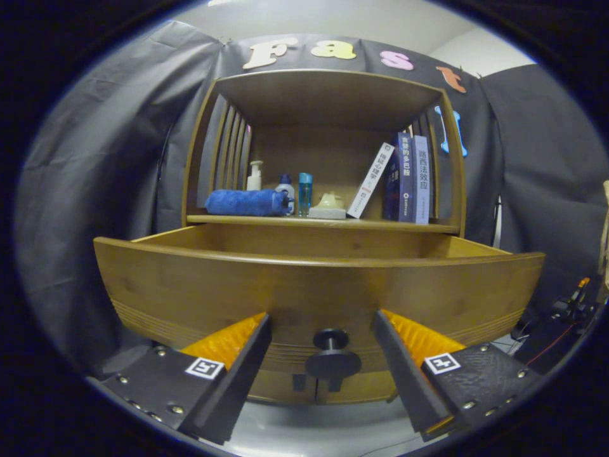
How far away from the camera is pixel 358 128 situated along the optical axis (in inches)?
24.69

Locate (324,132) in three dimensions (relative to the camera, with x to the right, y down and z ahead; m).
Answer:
(0.064, -0.389, 0.663)

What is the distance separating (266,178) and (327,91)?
1.262 feet

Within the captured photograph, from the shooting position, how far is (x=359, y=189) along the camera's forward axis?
0.513 m

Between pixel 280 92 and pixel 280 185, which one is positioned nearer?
pixel 280 92

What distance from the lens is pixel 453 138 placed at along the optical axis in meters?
0.317

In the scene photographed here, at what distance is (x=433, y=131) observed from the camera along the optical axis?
1.350 ft

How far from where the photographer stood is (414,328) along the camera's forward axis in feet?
0.324

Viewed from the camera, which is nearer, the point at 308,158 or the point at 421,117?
the point at 421,117

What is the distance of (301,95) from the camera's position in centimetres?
43.2

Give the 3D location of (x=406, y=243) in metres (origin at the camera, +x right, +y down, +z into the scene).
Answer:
(0.235, 0.038, 0.439)

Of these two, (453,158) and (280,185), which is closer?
(453,158)

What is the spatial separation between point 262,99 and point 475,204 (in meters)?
0.946

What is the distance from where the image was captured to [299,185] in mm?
596

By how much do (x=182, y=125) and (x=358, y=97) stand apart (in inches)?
27.83

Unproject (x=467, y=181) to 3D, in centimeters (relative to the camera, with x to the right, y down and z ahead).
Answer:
(70.0, -24.6, 67.9)

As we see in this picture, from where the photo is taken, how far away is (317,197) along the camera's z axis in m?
0.682

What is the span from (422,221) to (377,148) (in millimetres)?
382

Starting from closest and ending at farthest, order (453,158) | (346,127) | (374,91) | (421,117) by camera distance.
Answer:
1. (453,158)
2. (374,91)
3. (421,117)
4. (346,127)

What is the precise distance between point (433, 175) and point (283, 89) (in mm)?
443

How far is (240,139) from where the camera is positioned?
22.75 inches

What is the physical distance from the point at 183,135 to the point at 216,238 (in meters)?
0.610

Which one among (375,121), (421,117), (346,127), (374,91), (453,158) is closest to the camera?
(453,158)
